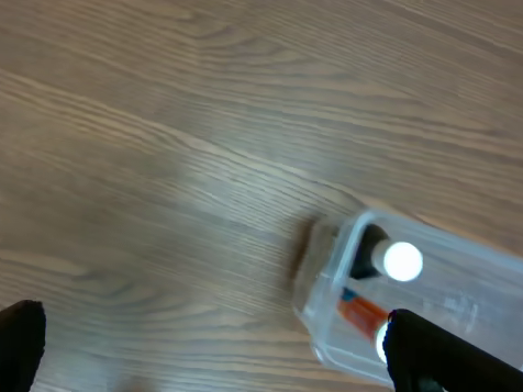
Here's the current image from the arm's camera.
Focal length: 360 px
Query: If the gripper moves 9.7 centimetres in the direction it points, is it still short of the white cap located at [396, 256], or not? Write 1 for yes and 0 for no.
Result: 1
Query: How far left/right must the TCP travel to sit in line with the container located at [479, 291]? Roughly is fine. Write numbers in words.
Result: Thirty centimetres to the right.
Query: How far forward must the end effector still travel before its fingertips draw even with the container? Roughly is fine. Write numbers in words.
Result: Twenty-four centimetres.
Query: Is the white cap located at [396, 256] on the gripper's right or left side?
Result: Right.
